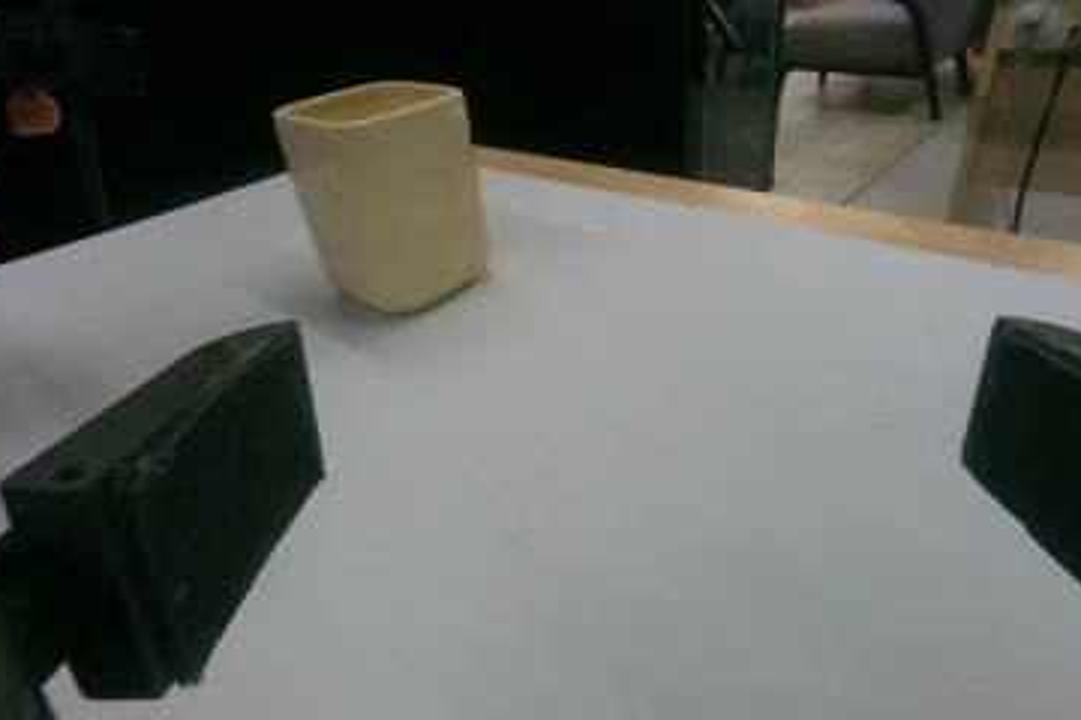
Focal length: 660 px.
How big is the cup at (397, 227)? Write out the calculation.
Physical size ≈ 13.8 cm
Endpoints: (362, 85), (417, 306)
Apparent size = √((417 − 362)² + (306 − 85)²) = 228 px
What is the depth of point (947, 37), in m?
3.13
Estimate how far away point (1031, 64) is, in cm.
126.4
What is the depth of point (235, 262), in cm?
46.5
